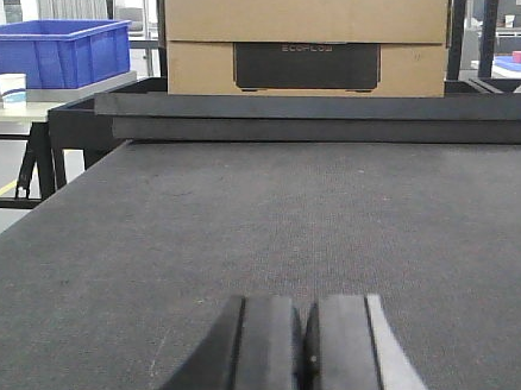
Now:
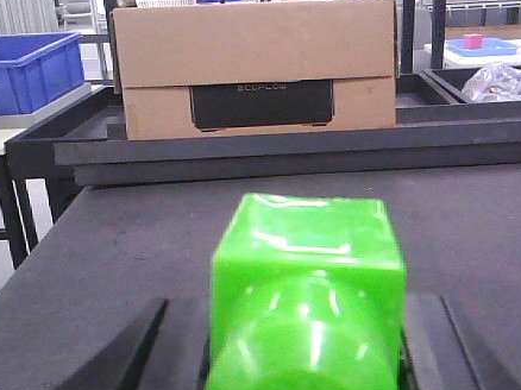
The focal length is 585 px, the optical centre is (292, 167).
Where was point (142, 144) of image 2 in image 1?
[181, 98]
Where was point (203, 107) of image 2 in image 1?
[246, 65]
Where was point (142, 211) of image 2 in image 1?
[176, 161]
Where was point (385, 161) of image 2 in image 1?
[431, 133]
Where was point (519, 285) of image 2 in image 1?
out of view
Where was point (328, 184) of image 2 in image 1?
[370, 150]
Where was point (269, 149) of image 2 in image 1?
[310, 112]
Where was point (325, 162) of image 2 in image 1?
[367, 130]
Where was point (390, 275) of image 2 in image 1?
moved
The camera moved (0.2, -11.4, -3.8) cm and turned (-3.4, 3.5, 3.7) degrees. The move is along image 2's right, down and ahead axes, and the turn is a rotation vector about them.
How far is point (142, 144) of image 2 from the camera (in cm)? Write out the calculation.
Same point in image 1: (181, 98)
Lens distortion: small
Without the rotation = (181, 98) rotated by (3.4, -3.5, -3.7) degrees = (137, 70)
Disparity in y = 70 - 144 = -74 px
Pixels from centre = 70 - 167 = -97 px
Depth = (focal length * move down - pixels from centre * move ahead) / disparity = (585 * (-11.4) - (-97) * (-3.8)) / (-74) = (-6669 - 368.6) / (-74) = -7037.6 / (-74) = 95.1 cm
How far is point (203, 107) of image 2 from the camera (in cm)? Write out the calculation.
Same point in image 1: (246, 65)
Lens distortion: small
Without the rotation = (246, 65) rotated by (3.4, -3.5, -3.7) degrees = (201, 32)
Disparity in y = 32 - 107 = -75 px
Pixels from centre = 32 - 167 = -135 px
Depth = (focal length * move down - pixels from centre * move ahead) / disparity = (585 * (-11.4) - (-135) * (-3.8)) / (-75) = (-6669 - 513) / (-75) = -7182 / (-75) = 95.8 cm
